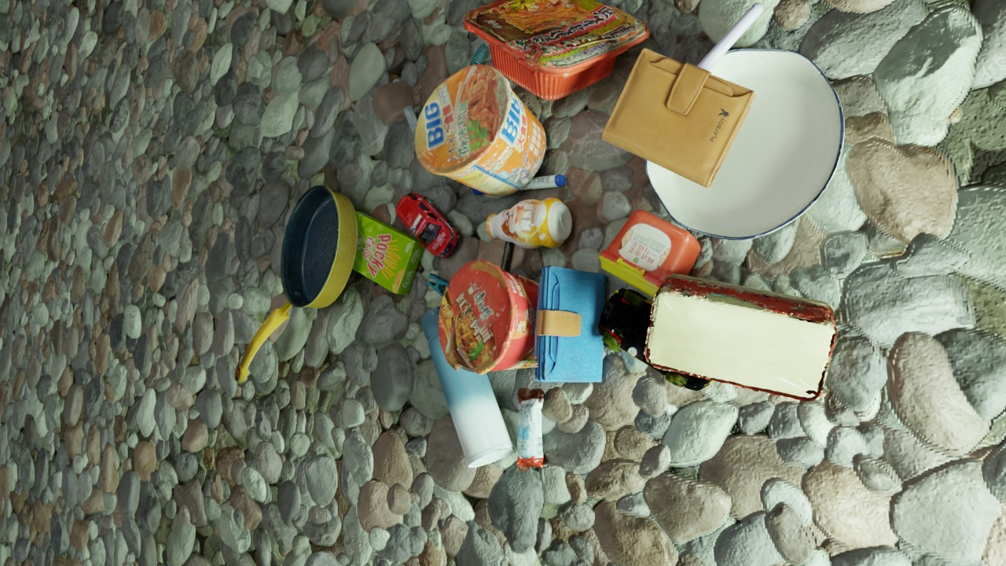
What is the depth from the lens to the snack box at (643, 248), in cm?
80.1
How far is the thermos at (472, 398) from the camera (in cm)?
95.7
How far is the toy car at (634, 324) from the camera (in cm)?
80.5
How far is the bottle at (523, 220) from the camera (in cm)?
91.7
